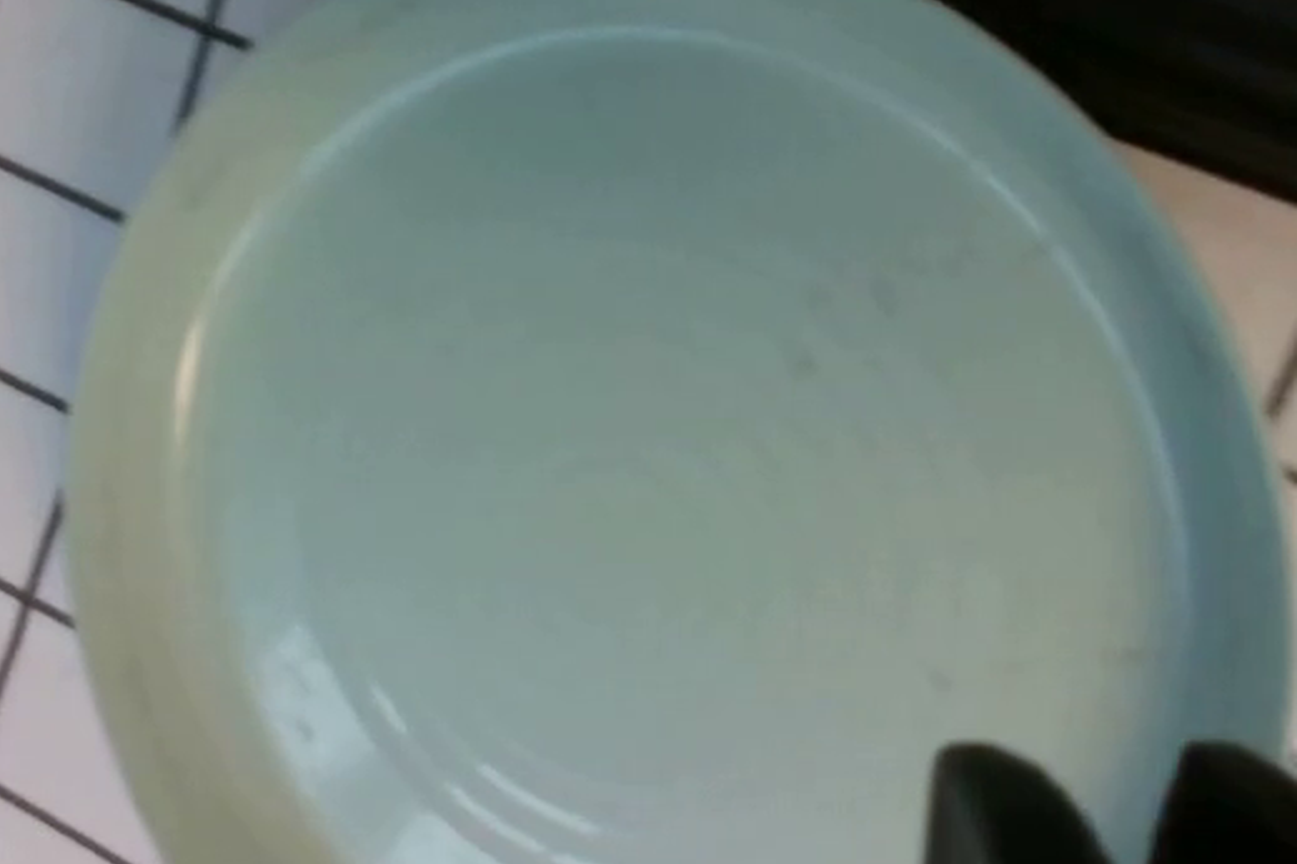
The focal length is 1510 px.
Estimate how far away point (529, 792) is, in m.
0.296
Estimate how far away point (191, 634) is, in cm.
31.0
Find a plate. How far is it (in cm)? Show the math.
Location: (669, 419)
Endpoints: (71, 464), (1268, 464)
Span in the image = 1268 − 71 = 1197 px
Actual span ≈ 21.8 cm
Depth = focal length × actual span / span in the image = 1510 × 21.8 / 1197 = 27.5 cm
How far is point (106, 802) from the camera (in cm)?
34.3
